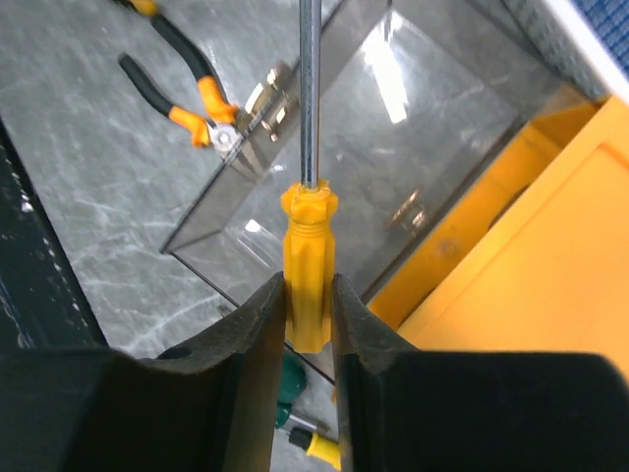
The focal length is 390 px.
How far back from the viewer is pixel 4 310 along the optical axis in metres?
0.349

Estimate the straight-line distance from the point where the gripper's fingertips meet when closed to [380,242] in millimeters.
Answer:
162

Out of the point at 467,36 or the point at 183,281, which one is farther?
the point at 183,281

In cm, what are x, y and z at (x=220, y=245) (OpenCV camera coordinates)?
(-8.4, 0.9, 31.8)

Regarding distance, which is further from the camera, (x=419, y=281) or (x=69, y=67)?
(x=69, y=67)

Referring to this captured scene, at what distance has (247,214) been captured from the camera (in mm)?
311

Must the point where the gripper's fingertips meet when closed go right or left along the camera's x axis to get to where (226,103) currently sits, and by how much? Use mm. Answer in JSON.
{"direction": "left", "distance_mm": 68}

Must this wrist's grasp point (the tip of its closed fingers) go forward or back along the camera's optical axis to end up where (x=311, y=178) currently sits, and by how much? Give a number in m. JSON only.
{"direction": "back", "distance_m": 0.027}

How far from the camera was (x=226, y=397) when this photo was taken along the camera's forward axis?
66mm

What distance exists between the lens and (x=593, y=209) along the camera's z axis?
5.62 inches

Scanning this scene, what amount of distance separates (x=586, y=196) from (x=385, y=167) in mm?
162

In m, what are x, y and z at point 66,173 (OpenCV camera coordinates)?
(-0.217, -0.051, 0.324)

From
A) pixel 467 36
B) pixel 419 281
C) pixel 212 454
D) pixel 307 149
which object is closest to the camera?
pixel 212 454

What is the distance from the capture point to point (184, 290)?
0.329 m

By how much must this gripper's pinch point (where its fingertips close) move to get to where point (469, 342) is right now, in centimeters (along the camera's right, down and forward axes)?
(6.6, 2.6, 0.8)

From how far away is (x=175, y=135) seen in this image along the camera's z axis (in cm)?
30.6

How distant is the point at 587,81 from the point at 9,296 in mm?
472

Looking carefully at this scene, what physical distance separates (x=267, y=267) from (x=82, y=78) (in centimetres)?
21.4

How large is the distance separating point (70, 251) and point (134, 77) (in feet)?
0.531

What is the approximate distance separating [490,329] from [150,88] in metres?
0.286

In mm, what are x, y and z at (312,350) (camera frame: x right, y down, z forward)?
(-4, 45, 149)

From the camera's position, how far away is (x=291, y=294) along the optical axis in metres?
0.138

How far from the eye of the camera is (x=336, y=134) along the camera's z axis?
292 millimetres

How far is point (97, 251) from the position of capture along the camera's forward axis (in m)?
0.333

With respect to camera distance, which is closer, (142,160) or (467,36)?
(467,36)

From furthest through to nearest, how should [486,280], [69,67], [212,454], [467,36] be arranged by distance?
[69,67]
[467,36]
[486,280]
[212,454]

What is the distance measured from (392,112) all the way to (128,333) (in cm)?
29.4
